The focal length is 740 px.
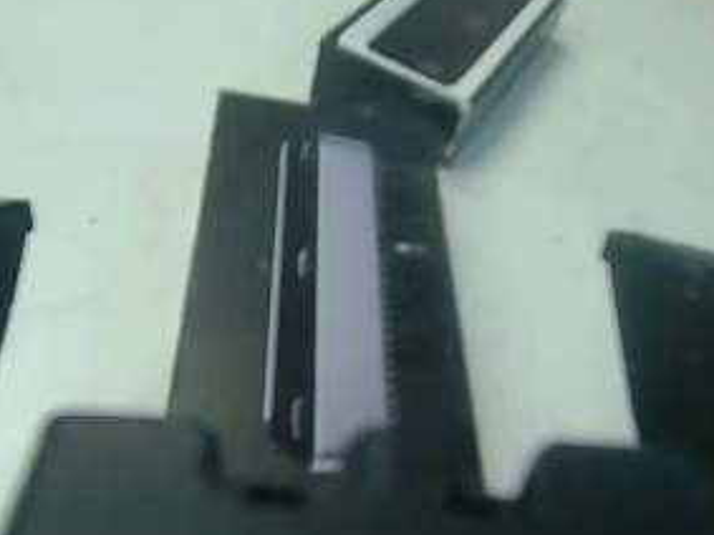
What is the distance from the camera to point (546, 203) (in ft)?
0.738

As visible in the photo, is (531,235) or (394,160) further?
(531,235)

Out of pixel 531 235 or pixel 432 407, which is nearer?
pixel 432 407

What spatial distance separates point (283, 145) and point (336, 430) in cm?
7.8

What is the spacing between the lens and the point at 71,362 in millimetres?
156

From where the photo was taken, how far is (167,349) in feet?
0.537

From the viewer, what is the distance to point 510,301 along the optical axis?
19.5cm

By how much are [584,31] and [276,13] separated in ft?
0.415

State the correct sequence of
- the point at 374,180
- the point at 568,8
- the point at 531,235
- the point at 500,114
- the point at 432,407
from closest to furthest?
1. the point at 432,407
2. the point at 374,180
3. the point at 531,235
4. the point at 500,114
5. the point at 568,8

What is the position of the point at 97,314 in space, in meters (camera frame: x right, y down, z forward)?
(-0.059, 0.011, 0.166)

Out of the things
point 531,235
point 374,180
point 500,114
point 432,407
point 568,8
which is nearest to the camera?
point 432,407

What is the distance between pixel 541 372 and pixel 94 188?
122 mm

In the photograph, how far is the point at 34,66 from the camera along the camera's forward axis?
0.220 meters

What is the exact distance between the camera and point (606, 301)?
201 mm

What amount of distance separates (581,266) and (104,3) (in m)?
0.176

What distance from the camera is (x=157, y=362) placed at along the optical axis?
16.1cm

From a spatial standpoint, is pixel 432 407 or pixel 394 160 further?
pixel 394 160

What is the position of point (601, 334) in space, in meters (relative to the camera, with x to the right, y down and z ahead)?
(0.062, 0.017, 0.193)

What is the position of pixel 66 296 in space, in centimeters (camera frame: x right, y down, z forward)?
(-6.7, 0.7, 16.8)

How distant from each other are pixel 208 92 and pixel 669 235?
0.476 ft

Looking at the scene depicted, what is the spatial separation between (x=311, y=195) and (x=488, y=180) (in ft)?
0.260

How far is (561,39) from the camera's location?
0.300m

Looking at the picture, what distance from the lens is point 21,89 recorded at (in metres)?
0.212
